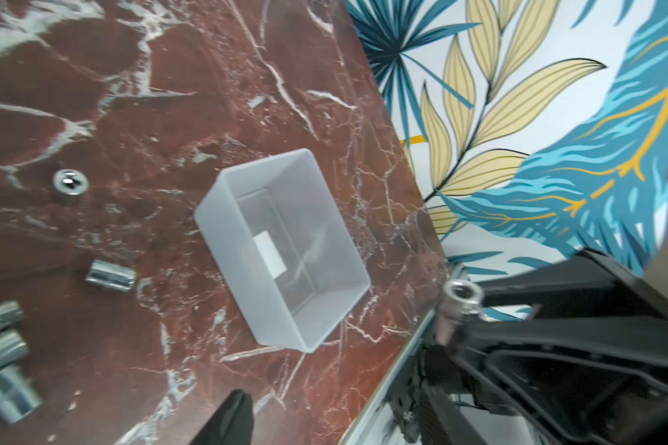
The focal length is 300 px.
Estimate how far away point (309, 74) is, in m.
0.46
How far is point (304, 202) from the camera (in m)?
0.32
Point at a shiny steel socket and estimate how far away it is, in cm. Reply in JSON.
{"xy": [109, 275], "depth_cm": 19.7}
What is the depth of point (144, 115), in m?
0.26
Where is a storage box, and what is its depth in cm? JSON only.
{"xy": [266, 214], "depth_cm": 32.3}
